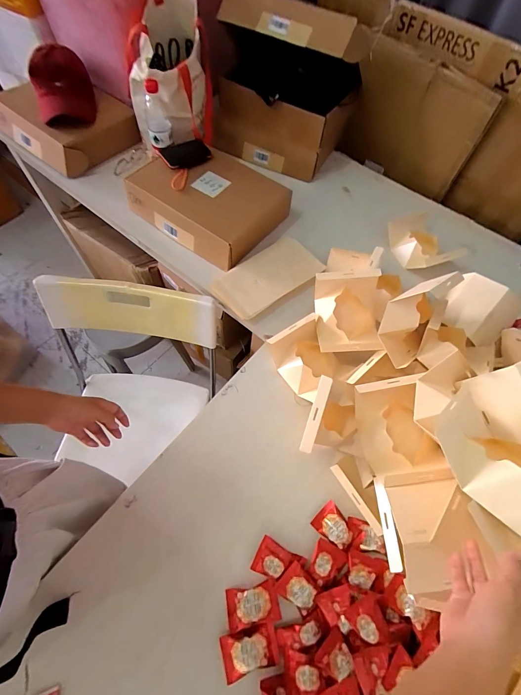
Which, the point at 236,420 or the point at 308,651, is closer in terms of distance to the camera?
the point at 308,651

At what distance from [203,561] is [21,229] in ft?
5.979

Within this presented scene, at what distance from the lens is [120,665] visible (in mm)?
463

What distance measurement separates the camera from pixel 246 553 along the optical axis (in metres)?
0.527

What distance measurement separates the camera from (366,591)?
0.483 meters

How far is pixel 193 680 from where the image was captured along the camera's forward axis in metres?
0.457

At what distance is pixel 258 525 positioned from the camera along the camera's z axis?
1.803 feet

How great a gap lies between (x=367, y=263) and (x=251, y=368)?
34.8cm

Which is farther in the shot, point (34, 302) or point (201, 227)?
point (34, 302)

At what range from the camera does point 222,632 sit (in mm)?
477

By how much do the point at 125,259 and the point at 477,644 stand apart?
1271 millimetres

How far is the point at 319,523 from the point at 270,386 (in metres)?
0.263

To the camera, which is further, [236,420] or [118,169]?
[118,169]

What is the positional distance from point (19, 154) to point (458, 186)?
1342 millimetres

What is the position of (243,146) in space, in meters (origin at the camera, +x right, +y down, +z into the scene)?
(-0.053, -0.621, 0.979)

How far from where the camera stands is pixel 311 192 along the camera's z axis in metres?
0.959

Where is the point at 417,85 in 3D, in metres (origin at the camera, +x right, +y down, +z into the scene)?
(0.448, -0.747, 0.902)

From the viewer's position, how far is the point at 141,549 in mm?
522

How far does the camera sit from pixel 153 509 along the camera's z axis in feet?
1.811

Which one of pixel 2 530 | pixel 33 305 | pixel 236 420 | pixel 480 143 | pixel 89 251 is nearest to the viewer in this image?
pixel 2 530

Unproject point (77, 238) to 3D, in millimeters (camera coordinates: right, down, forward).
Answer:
(-710, -424, 1232)

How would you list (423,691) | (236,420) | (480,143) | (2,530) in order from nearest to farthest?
1. (423,691)
2. (2,530)
3. (236,420)
4. (480,143)

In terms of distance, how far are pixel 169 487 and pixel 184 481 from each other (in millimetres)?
28
